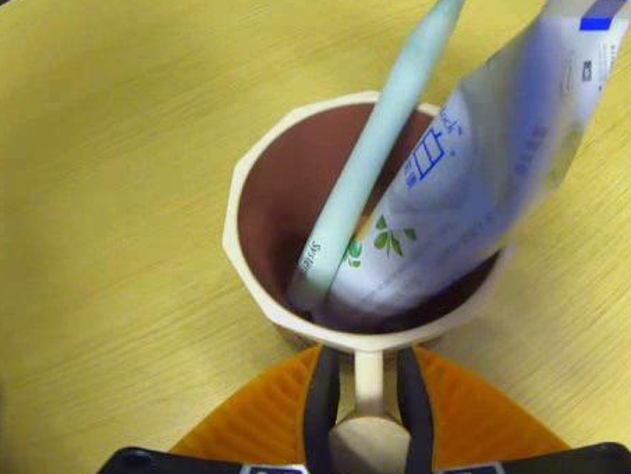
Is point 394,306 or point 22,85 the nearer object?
point 394,306

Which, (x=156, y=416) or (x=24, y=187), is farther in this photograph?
(x=24, y=187)

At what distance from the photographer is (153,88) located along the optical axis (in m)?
0.276

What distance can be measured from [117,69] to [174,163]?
0.121m

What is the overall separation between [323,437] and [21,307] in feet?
0.686

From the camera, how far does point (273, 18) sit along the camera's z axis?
0.296 meters

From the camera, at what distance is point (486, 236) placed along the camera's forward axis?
8.9 cm

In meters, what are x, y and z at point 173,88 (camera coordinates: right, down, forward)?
(-0.098, -0.108, 0.273)

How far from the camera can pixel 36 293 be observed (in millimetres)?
219

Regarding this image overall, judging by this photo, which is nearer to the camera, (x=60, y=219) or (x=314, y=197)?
(x=314, y=197)

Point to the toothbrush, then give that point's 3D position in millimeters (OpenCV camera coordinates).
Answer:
(417, 60), at (27, -53, 109)

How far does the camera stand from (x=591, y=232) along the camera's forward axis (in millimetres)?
198

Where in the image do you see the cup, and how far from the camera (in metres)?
(265, 290), 0.107 metres

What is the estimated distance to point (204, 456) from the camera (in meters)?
0.086

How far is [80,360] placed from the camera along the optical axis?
0.202m

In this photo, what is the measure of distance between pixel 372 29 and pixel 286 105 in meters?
0.097

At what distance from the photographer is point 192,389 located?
19.3cm

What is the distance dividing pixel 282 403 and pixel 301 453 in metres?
0.025

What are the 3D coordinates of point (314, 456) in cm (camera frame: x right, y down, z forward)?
(-0.2, 5.4, 8.6)
